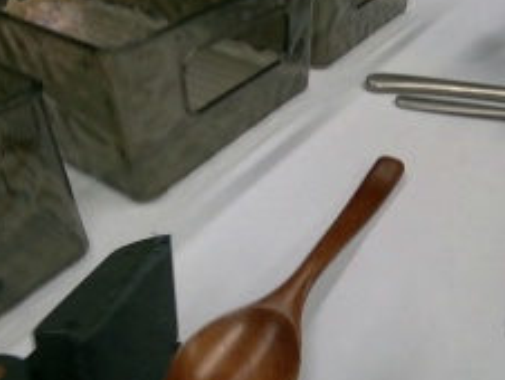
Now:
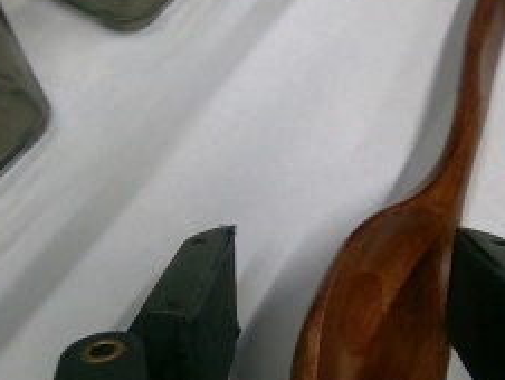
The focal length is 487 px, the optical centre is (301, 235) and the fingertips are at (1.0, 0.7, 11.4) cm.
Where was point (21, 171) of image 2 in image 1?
[64, 279]
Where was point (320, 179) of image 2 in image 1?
[241, 291]
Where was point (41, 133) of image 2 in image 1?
[80, 257]
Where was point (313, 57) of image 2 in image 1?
[256, 220]
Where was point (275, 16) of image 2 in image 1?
[237, 195]
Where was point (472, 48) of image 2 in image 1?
[339, 220]
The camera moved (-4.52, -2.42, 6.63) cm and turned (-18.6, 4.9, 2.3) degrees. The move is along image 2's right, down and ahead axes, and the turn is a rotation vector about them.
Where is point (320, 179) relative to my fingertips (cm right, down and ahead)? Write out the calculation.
In image 1: (241, 291)
Lens distortion: small
Corrected for the turn = (241, 291) rotated by (18.6, -4.9, -2.3) degrees = (196, 134)
Parallax in x = 196 - 320 = -124 px
Pixels from centre = 196 - 301 = -105 px
Depth = (focal length × move right - pixels from centre × move ahead) / parallax = (487 × (-4.52) - (-105) × 6.63) / (-124) = (-2201.24 - (-696.15)) / (-124) = -1505.09 / (-124) = 12.1 cm
Right of the camera = (x - centre x) × depth / focal length = (320 - 301) × 12.1 / 487 = 0.5 cm
Down from the camera = (y - centre y) × depth / focal length = (179 - 235) × 12.1 / 487 = -1.4 cm
Offset = (right, down, depth) - fingertips = (0.5, -1.4, 12.1) - (1.0, 0.7, 11.4) = (-0.5, -2.1, 0.7) cm
Between the fingers? maybe
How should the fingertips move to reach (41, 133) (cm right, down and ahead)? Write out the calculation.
In image 1: (80, 257)
Lens distortion: small, but the parallax is too slight for a reliable depth
Depth ≈ 12.5 cm
Right of the camera = (x - centre x) × depth / focal length = (41 - 301) × 12.5 / 487 = -6.7 cm
Down from the camera = (y - centre y) × depth / focal length = (133 - 235) × 12.5 / 487 = -2.6 cm
Offset = (right, down, depth) - fingertips = (-6.7, -2.6, 12.5) - (1.0, 0.7, 11.4) = (-7.7, -3.3, 1.1) cm
Between the fingers? no
